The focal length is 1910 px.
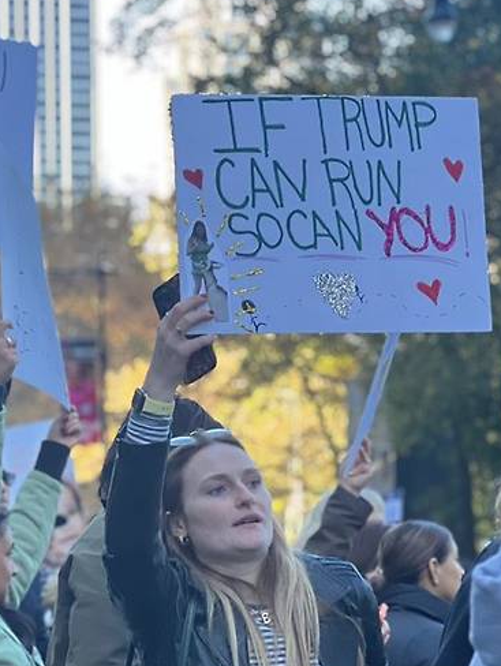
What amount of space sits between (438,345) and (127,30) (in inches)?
247

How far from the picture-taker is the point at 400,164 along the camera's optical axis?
5081mm

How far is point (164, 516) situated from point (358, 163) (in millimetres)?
1208

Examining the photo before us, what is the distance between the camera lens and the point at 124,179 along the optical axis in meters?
44.4

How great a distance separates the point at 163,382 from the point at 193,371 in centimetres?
48

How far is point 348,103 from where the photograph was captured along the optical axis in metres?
5.04

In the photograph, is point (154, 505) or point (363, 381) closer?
point (154, 505)

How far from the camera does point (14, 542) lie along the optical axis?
6273 millimetres

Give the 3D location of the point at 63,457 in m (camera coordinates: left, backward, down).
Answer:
(0.62, -6.30, 0.41)

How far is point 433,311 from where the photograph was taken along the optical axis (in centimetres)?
502

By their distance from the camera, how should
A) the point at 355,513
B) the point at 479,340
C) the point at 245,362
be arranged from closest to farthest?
the point at 355,513 < the point at 479,340 < the point at 245,362

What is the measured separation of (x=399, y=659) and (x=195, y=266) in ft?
5.80

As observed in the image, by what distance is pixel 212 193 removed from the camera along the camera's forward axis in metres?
4.75

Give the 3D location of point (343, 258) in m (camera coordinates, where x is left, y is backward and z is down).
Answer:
(-0.24, -4.99, -0.19)

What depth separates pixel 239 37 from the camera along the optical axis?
911 inches

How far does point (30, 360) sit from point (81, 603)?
851 millimetres

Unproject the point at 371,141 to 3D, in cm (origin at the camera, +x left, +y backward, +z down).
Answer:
(-32, -505, -50)

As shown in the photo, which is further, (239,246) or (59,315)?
(59,315)

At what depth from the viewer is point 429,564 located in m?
6.19

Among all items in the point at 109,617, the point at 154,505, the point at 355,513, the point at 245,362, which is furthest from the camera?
the point at 245,362

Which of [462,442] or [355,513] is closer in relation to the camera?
[355,513]

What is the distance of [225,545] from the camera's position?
4225 millimetres

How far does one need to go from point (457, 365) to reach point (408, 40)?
402 cm
